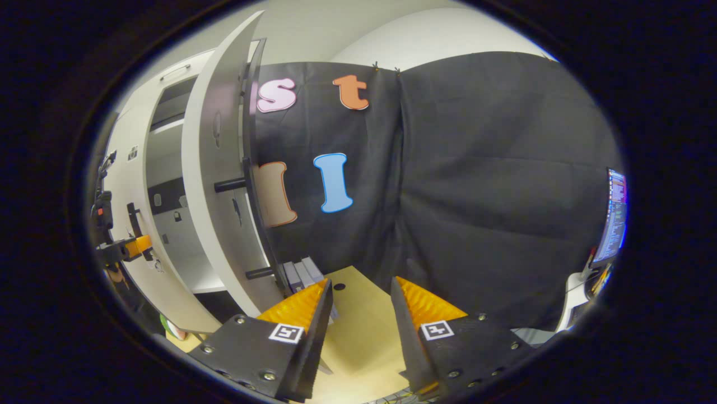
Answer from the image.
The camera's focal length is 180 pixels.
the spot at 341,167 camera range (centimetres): 74.2
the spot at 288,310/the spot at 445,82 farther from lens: spot at 445,82
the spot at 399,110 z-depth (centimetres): 74.3
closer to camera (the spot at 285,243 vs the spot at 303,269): spot at 303,269
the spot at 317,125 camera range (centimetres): 66.7
